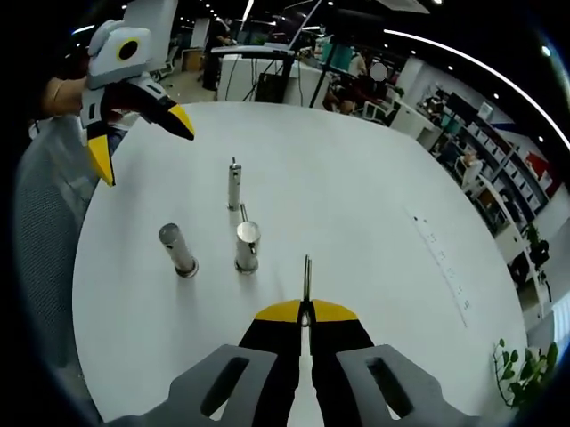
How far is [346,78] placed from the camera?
1876mm

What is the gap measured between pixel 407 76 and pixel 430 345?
6.285 metres

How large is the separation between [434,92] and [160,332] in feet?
20.188

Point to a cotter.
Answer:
(306, 280)

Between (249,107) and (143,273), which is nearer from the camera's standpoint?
(143,273)

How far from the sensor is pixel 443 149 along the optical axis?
3116mm

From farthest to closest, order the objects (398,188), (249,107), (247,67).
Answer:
(247,67) → (249,107) → (398,188)

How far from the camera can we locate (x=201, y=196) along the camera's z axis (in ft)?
0.749

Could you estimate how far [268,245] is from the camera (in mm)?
213

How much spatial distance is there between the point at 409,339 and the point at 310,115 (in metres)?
0.587

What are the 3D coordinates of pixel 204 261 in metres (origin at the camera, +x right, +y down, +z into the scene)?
(-0.097, 0.046, 0.178)

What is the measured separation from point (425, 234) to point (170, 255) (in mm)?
405

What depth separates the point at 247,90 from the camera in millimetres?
1554

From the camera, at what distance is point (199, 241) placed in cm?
19.0

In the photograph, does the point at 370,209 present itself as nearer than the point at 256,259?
No

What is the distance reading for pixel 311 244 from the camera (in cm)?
23.0

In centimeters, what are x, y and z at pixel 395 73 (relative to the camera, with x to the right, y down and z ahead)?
(300.2, -438.7, 386.0)

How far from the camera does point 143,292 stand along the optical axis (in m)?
0.134
